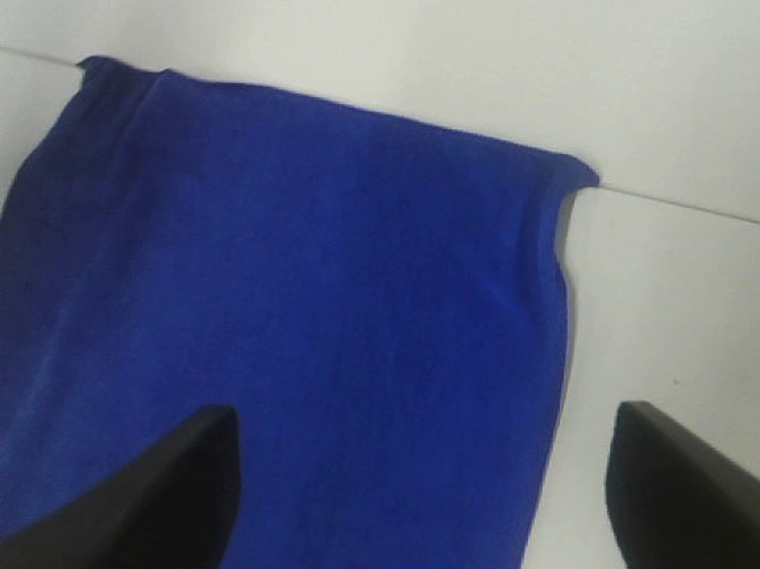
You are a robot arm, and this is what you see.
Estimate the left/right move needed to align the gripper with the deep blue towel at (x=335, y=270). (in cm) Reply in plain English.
Around 4.2 cm left.
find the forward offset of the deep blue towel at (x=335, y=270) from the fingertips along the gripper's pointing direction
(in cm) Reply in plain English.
23.6 cm more.
